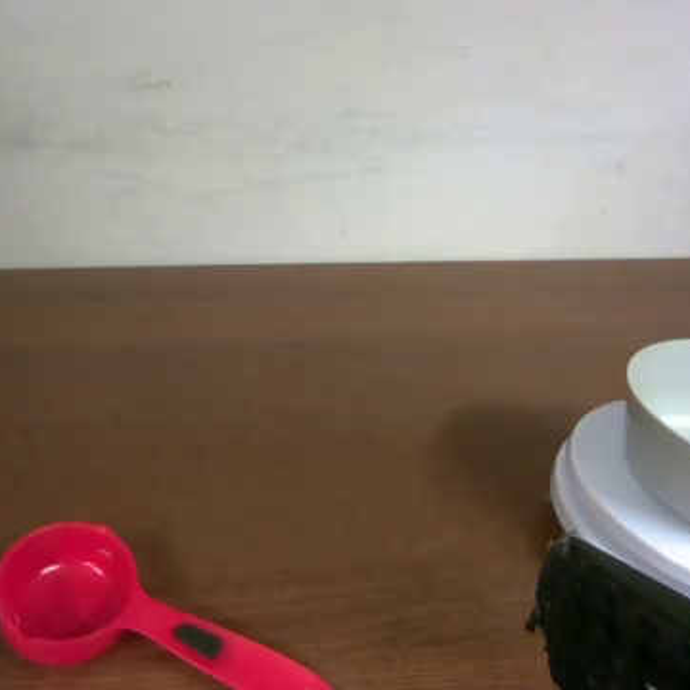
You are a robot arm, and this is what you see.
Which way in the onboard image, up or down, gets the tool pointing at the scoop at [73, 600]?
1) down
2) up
1

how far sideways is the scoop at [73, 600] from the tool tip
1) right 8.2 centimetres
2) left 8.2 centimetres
2

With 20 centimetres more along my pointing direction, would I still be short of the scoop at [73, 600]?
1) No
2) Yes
1

